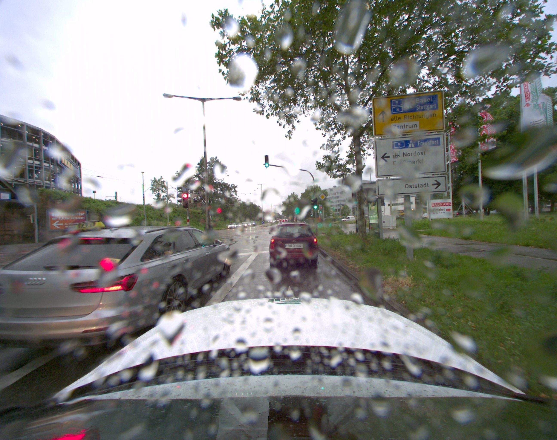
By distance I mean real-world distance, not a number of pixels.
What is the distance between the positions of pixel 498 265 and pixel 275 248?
18.7 feet

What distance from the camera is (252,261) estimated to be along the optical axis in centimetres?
789

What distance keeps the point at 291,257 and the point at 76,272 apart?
4961 millimetres

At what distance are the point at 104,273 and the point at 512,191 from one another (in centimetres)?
4715

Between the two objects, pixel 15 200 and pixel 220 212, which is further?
pixel 220 212

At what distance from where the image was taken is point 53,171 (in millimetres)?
61023

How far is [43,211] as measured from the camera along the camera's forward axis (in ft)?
90.7

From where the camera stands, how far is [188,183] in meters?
62.1

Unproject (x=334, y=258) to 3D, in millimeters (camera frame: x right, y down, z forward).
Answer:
(1757, 1317, 7041)

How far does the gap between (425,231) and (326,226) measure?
29.4 feet

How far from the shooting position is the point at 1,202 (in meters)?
24.7

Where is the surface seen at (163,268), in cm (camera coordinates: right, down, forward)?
(-167, 69, 292)

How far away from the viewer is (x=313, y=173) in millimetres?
16024

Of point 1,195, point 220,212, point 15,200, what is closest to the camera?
point 1,195

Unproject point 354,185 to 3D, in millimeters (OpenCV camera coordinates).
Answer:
(2237, -1011, 6492)

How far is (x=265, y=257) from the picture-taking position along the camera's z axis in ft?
21.2

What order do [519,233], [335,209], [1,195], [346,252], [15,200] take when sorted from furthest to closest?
[15,200] > [1,195] > [519,233] > [346,252] > [335,209]

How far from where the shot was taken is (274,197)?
21.3 ft

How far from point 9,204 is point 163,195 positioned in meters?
21.3

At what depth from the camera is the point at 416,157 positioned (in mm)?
6069

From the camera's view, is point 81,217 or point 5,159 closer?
point 81,217

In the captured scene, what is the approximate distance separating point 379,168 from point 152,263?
6.08 metres

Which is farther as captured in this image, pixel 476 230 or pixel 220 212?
pixel 220 212
